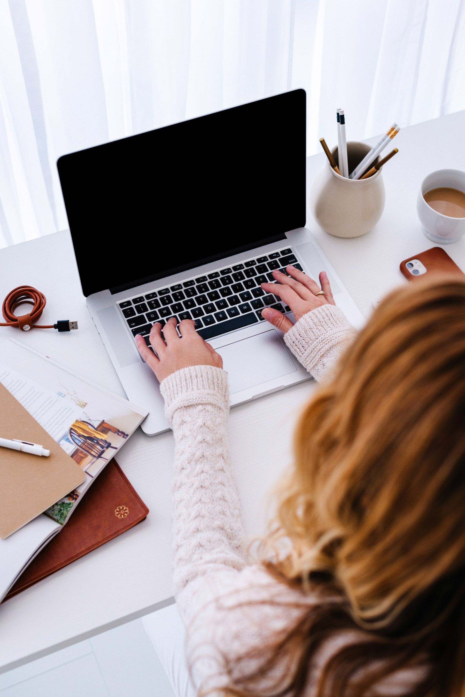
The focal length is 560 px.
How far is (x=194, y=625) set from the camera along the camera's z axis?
545 mm

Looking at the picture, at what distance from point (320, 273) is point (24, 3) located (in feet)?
2.43

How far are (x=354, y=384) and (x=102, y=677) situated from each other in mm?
1004

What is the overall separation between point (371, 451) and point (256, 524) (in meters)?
0.34

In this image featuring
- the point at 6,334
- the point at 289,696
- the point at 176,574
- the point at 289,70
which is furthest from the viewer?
the point at 289,70

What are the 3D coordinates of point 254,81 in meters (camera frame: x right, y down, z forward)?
(0.05, -0.64, 1.32)

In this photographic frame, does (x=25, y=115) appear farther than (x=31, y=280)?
Yes

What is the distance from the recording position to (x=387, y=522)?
0.40m

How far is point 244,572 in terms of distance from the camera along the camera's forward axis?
1.81 feet

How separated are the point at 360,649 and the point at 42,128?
1206mm

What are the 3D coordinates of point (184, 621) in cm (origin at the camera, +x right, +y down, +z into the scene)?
(-5, 29, 58)

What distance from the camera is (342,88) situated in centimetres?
148

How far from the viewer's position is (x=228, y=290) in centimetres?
86

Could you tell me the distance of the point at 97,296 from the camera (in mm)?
852

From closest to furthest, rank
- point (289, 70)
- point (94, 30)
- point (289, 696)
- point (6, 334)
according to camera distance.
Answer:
1. point (289, 696)
2. point (6, 334)
3. point (94, 30)
4. point (289, 70)

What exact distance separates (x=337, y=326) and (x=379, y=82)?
3.34 ft

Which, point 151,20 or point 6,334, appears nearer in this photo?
point 6,334

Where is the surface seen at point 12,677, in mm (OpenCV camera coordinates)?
(-445, 666, 1127)

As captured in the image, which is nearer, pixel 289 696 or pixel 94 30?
pixel 289 696

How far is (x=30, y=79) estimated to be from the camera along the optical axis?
3.72 feet

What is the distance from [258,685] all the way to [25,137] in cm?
120

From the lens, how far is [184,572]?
61 cm

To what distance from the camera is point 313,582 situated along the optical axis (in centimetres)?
48
